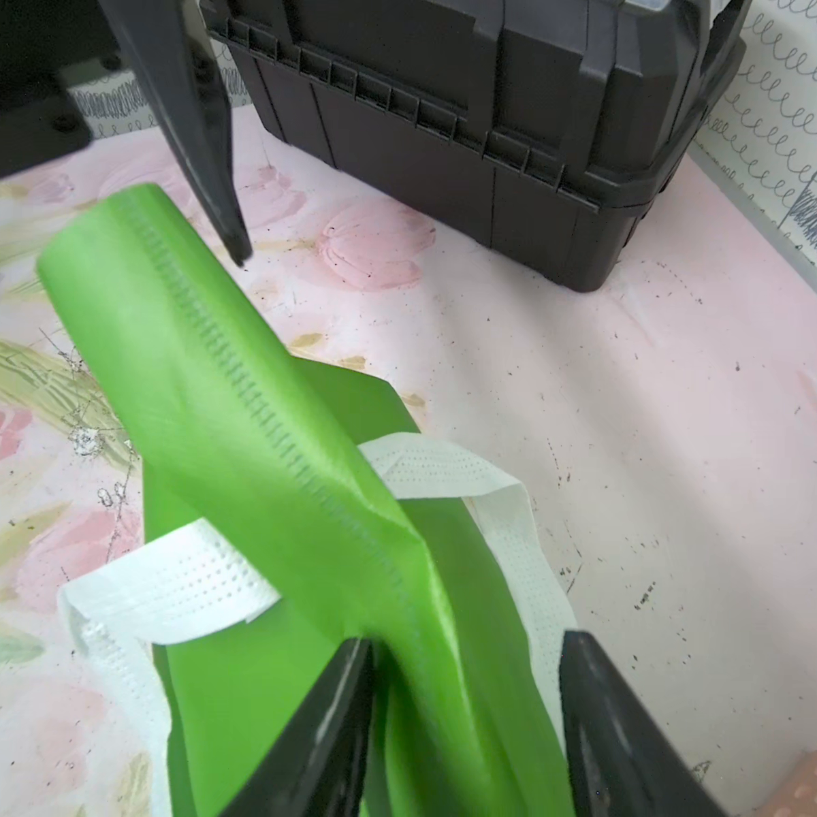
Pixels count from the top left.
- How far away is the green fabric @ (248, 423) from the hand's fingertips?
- Estimated at 6.3 cm.
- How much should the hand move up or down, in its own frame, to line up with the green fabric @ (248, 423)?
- It's 4.4 cm up in the gripper's frame.
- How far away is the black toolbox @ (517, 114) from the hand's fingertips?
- Estimated at 29.8 cm.
